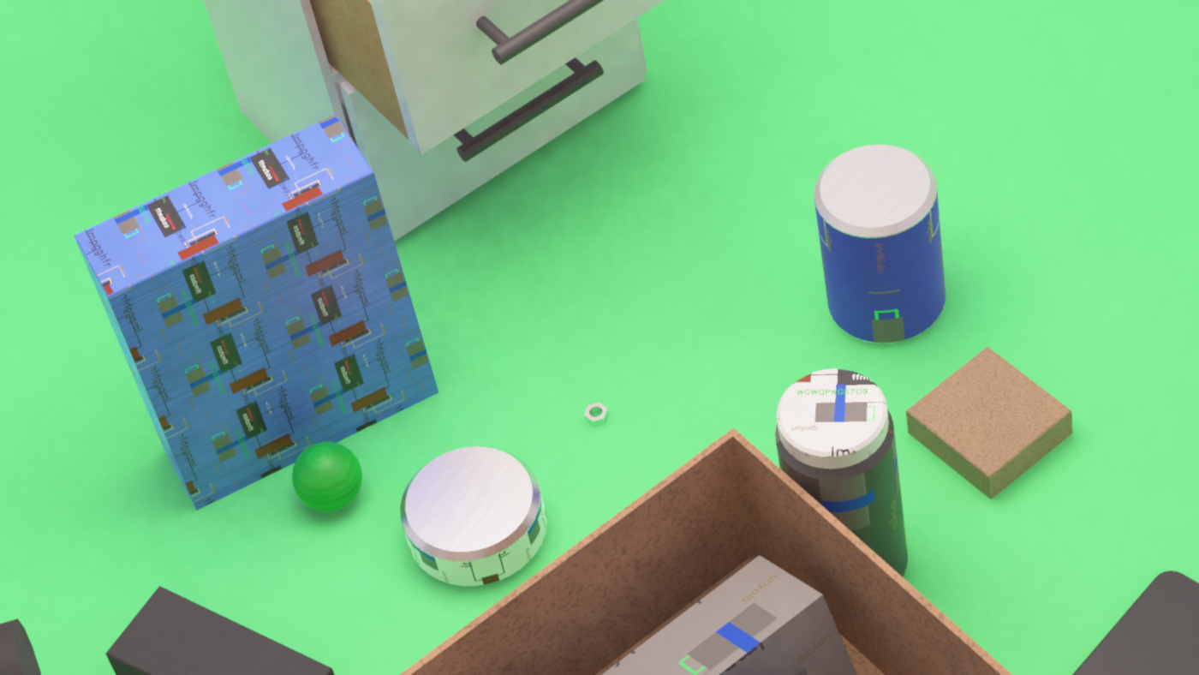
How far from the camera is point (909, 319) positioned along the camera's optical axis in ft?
6.088

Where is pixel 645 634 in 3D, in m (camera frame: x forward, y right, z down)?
(1.759, 0.027, 0.173)

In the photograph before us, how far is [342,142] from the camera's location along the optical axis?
1.757 metres

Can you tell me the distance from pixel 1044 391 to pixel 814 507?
0.714 feet

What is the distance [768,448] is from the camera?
1.837 metres

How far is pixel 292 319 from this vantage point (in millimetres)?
1792

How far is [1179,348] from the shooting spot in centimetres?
184.1

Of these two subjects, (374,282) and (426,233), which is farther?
(426,233)

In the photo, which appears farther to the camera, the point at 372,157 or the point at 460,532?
the point at 372,157

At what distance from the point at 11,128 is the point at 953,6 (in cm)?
65.7

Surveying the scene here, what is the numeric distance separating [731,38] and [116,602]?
575 mm

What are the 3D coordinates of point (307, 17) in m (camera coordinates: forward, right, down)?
(1.822, -0.177, -0.193)

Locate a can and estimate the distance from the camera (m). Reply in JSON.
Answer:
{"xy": [474, 516], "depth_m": 1.793}

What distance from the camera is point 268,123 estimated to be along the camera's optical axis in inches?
80.22

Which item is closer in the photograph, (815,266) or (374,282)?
(374,282)

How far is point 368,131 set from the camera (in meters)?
1.898

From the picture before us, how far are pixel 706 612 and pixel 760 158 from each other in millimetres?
409

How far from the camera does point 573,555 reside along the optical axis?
5.450 feet
